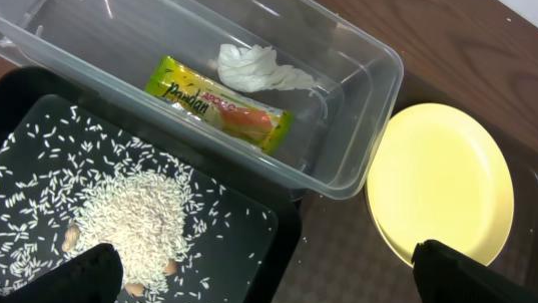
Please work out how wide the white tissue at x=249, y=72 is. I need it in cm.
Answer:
4.1 centimetres
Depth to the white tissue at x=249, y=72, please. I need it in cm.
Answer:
30.3 centimetres
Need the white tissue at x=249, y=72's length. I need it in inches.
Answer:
3.3 inches
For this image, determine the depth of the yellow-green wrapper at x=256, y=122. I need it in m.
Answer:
0.310 metres
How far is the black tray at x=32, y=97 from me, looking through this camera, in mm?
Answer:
281 millimetres
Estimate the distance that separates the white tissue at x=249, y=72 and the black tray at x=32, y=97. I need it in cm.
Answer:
19.2 centimetres
